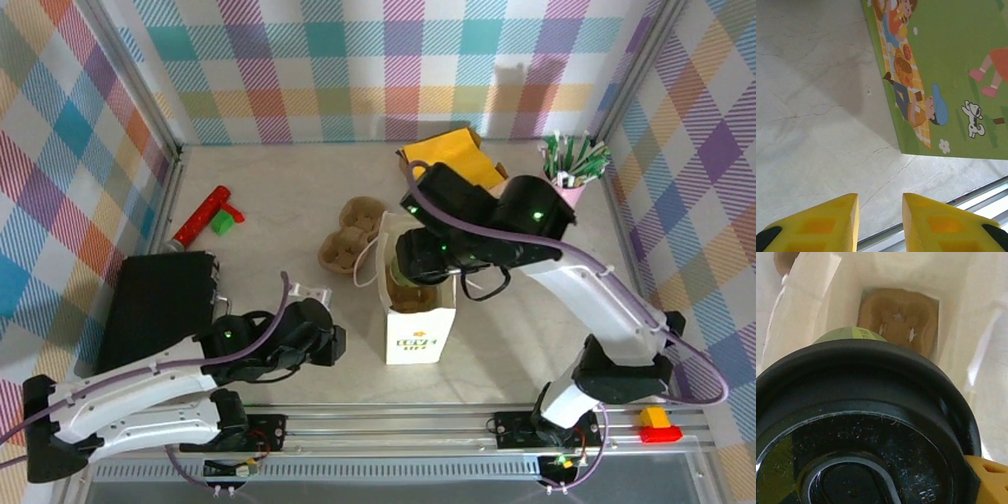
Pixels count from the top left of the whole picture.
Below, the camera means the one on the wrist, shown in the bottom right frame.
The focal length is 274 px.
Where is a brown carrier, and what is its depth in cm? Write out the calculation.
Position in the image: (899, 321)
Endpoints: (863, 300), (937, 331)
Size in pixels = √((937 − 863)² + (331 − 300)²) = 80 px
Physical size ≈ 11.6 cm
Depth = focal length × physical size ÷ size in pixels = 274 × 11.6 ÷ 80 = 39.7 cm
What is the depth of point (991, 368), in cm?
40.1
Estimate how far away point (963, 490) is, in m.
0.083
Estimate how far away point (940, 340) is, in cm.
37.6
